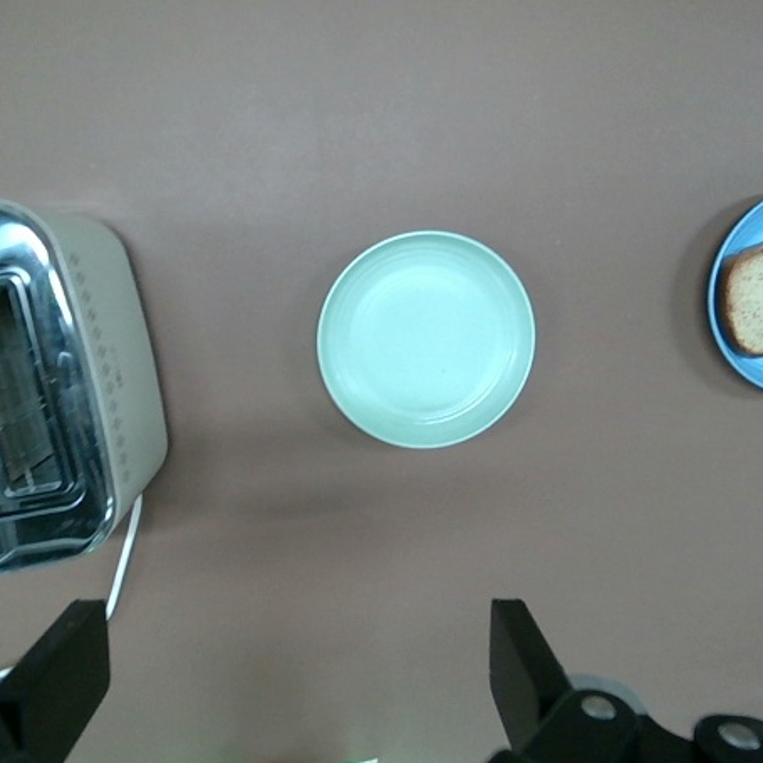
If the toaster slid a bit rightward in the camera's view, would the room between it and the gripper become smaller or larger?
Smaller.
If the robot's leftward approach in the camera view was meant to end in line with the toaster, which error did it make, overshot or stopped short?
Stopped short.
